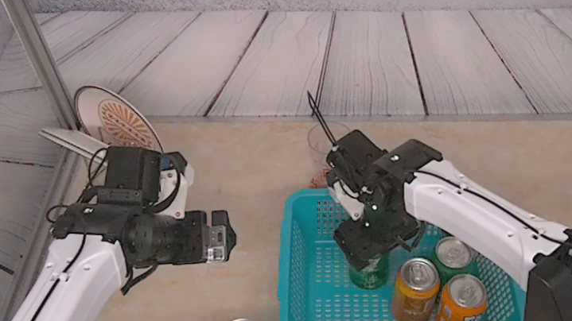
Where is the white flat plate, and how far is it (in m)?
(73, 143), 0.920 m
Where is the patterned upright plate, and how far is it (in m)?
(102, 114), 1.059 m
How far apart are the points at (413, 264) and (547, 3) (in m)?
0.542
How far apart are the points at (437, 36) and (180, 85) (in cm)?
51.5
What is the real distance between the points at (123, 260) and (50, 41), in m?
0.705
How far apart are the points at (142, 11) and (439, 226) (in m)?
0.706
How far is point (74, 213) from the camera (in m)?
0.601
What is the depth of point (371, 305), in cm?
97.1
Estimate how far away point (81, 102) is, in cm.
104.4
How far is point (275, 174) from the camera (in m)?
1.144
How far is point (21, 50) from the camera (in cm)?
109.4
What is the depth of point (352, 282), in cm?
97.5
